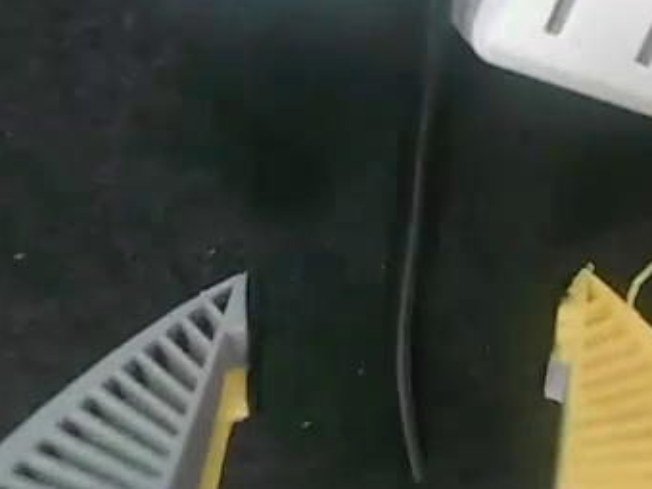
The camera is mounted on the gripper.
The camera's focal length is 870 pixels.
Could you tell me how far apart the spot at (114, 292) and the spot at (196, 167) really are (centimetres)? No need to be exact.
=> 3 cm
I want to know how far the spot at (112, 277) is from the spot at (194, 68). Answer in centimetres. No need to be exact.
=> 4 cm
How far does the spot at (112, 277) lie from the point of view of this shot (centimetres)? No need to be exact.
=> 14 cm
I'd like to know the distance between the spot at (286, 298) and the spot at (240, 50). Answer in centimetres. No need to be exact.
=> 4 cm
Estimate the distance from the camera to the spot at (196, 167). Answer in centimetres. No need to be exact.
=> 13 cm
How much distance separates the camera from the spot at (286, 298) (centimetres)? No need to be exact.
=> 14 cm
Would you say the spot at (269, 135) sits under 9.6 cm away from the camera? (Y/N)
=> N
